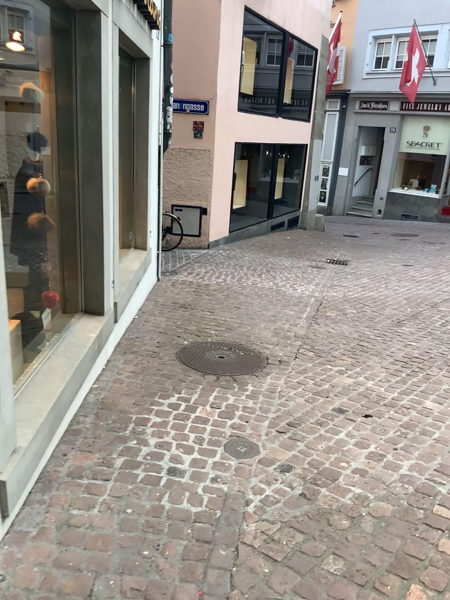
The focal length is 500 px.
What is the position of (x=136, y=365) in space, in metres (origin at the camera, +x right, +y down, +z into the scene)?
(-0.64, 0.53, 3.64)

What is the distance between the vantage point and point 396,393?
3.32m

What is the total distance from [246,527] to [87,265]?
6.73 feet

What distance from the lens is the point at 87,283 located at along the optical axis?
345 cm

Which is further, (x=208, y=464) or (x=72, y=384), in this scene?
(x=72, y=384)

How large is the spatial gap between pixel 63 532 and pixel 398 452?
1.67m

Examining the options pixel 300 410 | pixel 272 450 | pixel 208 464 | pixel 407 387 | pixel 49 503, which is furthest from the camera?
pixel 407 387

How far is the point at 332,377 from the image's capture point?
3631 mm

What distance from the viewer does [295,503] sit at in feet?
7.29

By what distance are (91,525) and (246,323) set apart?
2.96m

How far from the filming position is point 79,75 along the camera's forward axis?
3045 millimetres

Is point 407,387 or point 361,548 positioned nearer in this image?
point 361,548

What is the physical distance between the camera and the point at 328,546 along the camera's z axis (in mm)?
1960

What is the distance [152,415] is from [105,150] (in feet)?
5.70

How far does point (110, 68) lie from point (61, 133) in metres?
0.53

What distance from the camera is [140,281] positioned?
4.87 metres

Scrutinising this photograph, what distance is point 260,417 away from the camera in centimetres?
302

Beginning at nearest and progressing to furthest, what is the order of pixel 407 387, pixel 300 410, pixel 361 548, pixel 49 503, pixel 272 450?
pixel 361 548 < pixel 49 503 < pixel 272 450 < pixel 300 410 < pixel 407 387

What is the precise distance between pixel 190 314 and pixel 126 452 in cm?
247

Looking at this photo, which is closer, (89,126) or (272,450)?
(272,450)

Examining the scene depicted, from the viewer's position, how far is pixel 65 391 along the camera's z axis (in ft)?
8.48

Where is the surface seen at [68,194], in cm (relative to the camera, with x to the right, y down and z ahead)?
(-102, -65, 327)

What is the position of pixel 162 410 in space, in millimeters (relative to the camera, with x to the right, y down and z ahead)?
(-377, 705, 3010)
